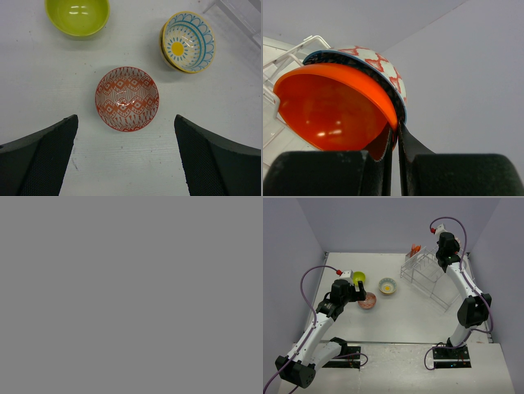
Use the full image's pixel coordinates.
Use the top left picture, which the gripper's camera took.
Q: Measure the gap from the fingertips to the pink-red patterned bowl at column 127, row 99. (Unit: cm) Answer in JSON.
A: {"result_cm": 18.5}
